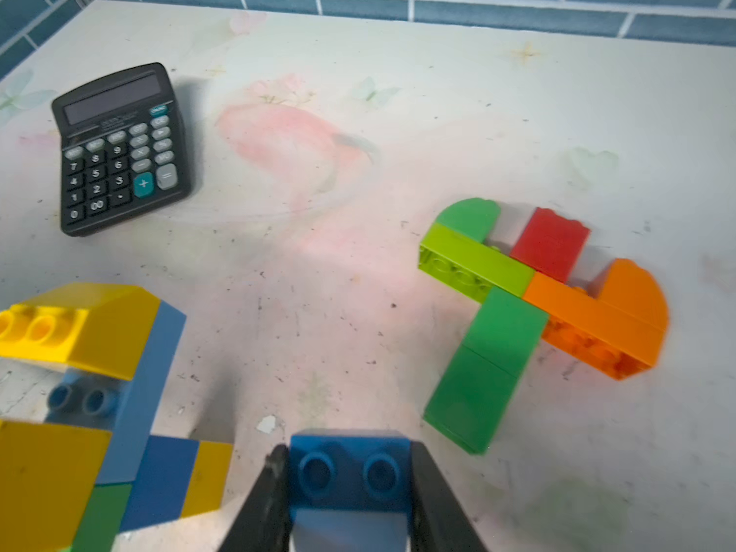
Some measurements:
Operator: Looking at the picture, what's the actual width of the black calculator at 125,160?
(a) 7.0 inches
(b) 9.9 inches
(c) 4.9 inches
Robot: (c) 4.9 inches
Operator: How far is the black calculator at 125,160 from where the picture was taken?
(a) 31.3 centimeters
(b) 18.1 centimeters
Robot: (a) 31.3 centimeters
